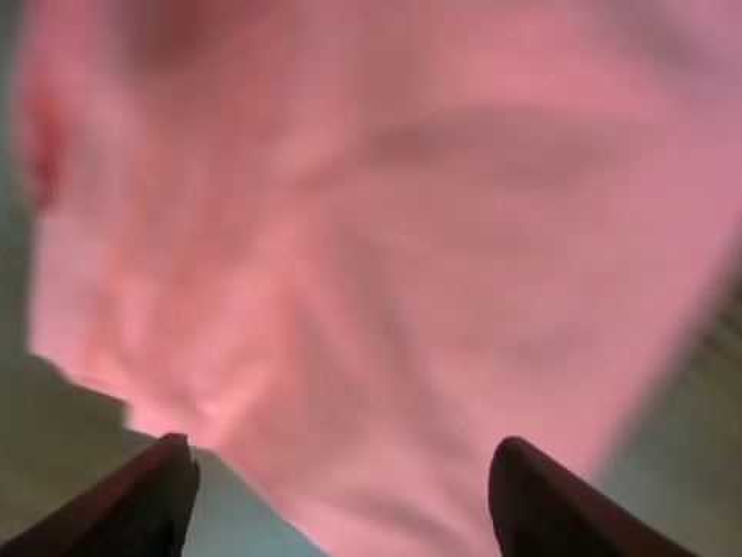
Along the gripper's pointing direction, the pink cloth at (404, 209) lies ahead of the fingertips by 10.1 centimeters.
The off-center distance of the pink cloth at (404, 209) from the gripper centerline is 2.2 centimeters right.
